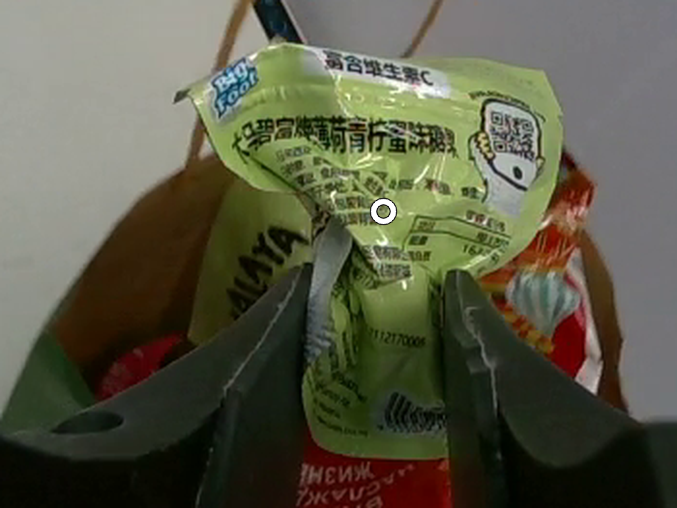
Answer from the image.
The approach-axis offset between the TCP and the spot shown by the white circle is 0.7 cm.
